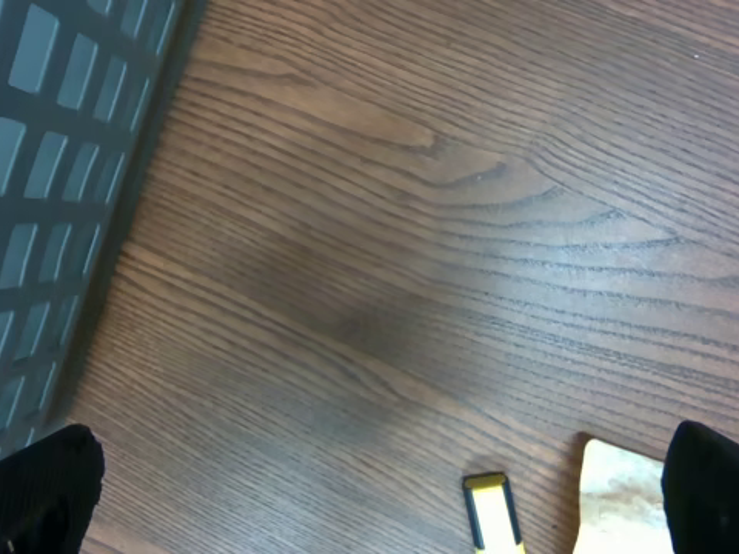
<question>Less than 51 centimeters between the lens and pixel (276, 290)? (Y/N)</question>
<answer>Y</answer>
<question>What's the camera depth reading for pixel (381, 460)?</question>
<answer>From the lens, pixel (381, 460) is about 27.7 centimeters away.</answer>
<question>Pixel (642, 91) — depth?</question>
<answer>In camera coordinates, pixel (642, 91) has a depth of 25.5 centimeters.</answer>
